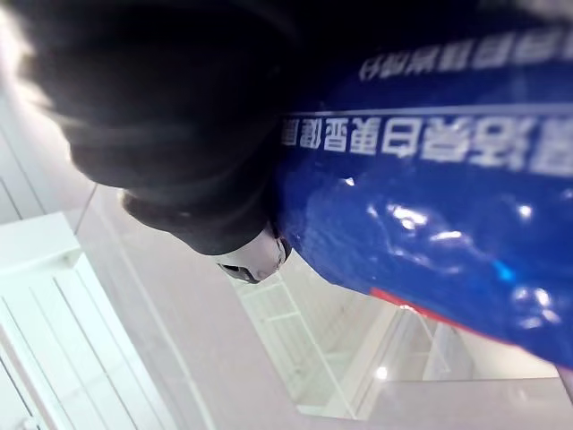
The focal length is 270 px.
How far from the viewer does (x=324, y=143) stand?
0.220 feet

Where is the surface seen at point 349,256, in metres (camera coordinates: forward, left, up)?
(0.069, -0.018, -0.008)

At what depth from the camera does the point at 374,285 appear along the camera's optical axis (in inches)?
2.68

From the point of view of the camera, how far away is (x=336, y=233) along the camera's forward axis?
70mm

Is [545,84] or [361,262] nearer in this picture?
[545,84]

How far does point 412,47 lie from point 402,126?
14 millimetres

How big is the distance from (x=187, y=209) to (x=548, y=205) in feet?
0.234

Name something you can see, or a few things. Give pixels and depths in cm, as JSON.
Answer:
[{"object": "blue tube", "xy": [430, 206], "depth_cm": 5.3}]

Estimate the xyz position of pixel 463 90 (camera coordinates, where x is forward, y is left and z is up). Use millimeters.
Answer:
(46, -31, 23)

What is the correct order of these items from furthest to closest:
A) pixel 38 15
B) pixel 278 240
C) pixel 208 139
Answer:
pixel 278 240, pixel 208 139, pixel 38 15

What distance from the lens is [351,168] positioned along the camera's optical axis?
2.50 inches

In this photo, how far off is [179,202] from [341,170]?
0.041 m

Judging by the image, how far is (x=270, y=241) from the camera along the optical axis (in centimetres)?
9.0

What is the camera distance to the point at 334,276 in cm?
7.9

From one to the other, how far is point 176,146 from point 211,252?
1.49 inches

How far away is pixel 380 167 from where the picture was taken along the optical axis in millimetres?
59

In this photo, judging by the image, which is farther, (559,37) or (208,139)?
(208,139)

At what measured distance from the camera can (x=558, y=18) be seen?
0.037m
